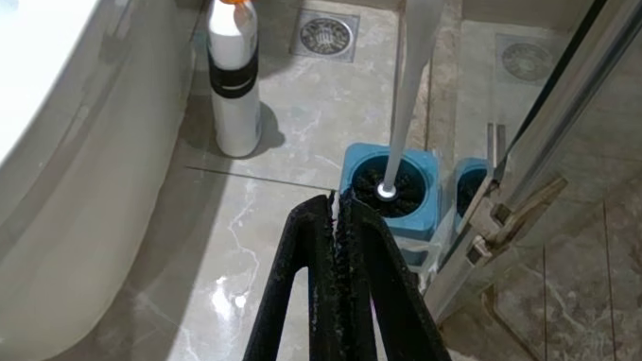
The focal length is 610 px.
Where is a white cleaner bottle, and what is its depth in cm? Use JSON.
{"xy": [234, 15], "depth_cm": 62.2}
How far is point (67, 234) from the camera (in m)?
0.59
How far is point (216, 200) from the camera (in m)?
0.82
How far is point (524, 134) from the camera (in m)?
0.40
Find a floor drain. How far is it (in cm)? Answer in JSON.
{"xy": [326, 31], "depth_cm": 95.0}
